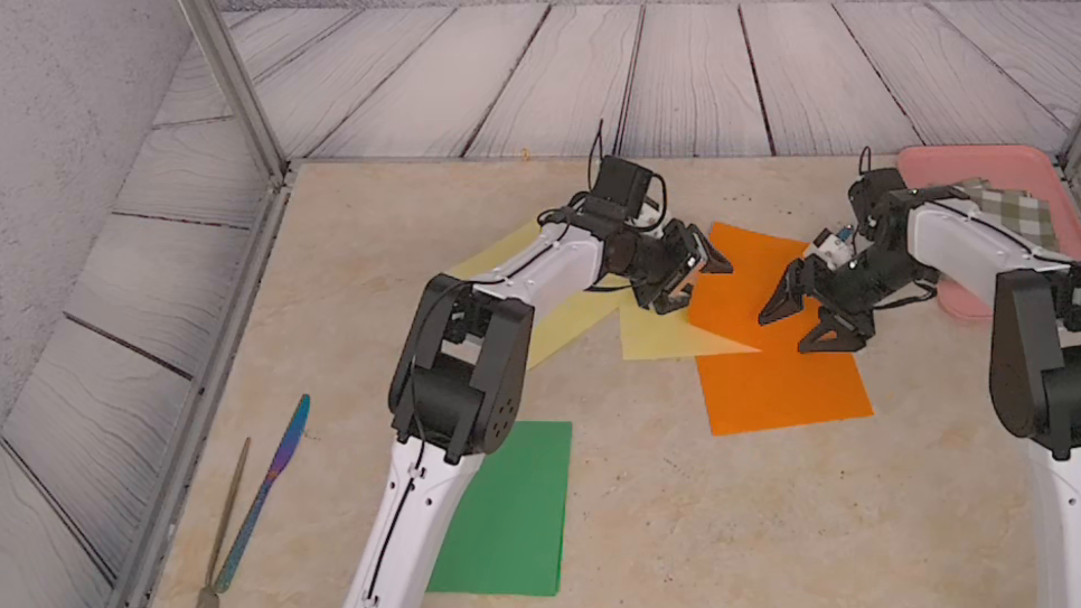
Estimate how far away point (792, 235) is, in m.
1.157
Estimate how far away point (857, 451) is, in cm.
94.5
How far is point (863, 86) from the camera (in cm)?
118.2
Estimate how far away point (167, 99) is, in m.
1.007
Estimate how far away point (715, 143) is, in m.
1.263
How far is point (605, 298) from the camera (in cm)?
98.6
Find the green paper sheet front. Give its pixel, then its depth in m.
(515, 486), 0.708 m
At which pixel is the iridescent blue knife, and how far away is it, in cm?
(292, 437), 96.2 cm
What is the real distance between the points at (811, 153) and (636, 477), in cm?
58.2
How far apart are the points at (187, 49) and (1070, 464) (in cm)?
105.7
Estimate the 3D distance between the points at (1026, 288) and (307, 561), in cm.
74.5
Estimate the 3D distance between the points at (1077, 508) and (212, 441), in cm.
87.8
